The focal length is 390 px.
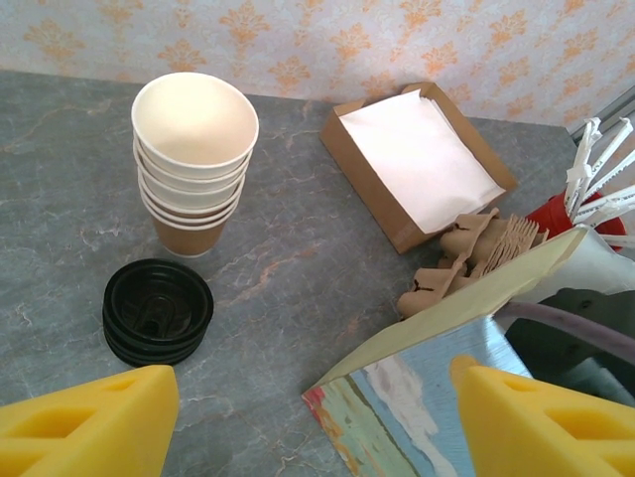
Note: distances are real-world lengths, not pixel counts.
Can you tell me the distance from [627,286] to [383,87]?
1.554ft

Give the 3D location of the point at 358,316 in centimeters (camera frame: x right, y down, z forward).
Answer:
(5.3, 8.8, 44.9)

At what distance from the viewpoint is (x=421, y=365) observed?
0.213 meters

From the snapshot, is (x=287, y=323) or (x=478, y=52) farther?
(x=478, y=52)

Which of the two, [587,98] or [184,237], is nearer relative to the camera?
[184,237]

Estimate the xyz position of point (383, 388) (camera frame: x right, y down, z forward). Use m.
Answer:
(0.046, 0.096, 0.252)

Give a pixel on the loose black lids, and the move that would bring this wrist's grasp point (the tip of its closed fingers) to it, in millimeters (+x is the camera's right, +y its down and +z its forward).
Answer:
(158, 309), offset (-137, 27, 249)

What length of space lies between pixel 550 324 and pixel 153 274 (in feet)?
1.017

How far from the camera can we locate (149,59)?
19.26 inches

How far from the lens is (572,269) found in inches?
8.31

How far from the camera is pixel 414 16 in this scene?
0.501 metres

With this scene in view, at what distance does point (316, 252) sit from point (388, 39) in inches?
12.13

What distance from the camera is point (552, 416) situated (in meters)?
0.069

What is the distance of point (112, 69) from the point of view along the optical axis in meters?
0.492

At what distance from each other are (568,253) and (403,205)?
30.1 centimetres

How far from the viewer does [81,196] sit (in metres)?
0.414

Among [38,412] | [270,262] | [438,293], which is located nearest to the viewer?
[38,412]

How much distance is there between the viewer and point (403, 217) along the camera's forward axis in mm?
470
